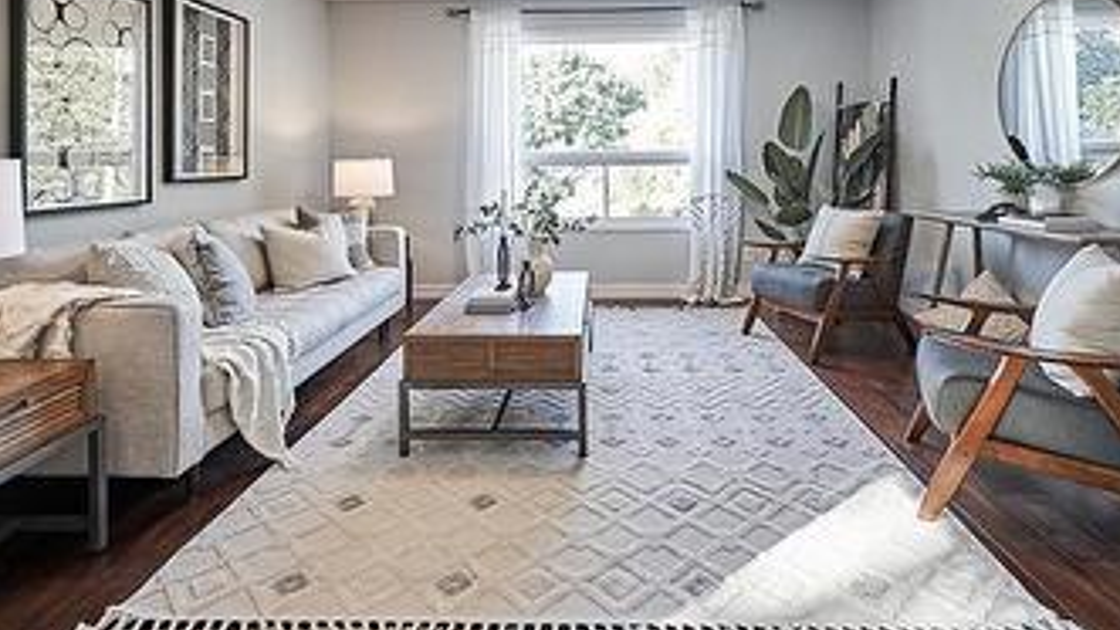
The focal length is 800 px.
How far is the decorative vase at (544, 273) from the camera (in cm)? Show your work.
Endpoints: (542, 242), (541, 296)
True size ≈ 24.6 cm
Size in pixels = sqrt((542 - 541)^2 + (296 - 242)^2) = 54 px
Depth = focal length * true size / size in pixels = 800 * 24.6 / 54 = 364.4 cm
